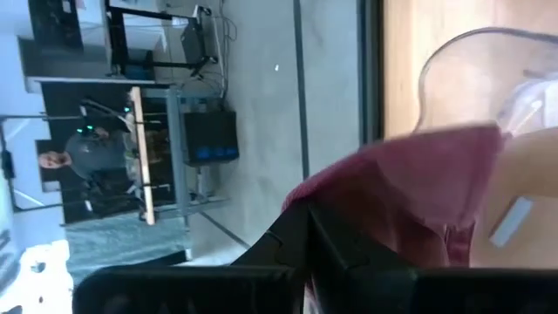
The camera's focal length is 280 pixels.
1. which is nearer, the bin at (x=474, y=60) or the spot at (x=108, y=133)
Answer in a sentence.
I'd say the bin at (x=474, y=60).
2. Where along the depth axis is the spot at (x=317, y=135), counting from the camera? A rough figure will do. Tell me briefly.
Somewhere near 1.7 m.
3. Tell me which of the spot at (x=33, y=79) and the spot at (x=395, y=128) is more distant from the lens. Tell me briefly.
The spot at (x=33, y=79), I'd say.
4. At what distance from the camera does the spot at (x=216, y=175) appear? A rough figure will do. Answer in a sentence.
It's 3.3 m away.
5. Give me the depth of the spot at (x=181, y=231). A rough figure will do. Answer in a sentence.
It's roughly 4.3 m from the lens.
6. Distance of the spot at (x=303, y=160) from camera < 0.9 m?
no
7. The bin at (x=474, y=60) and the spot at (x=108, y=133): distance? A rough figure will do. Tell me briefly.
roughly 3.4 m
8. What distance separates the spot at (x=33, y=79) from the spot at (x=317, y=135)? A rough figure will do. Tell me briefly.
About 3.5 m apart.
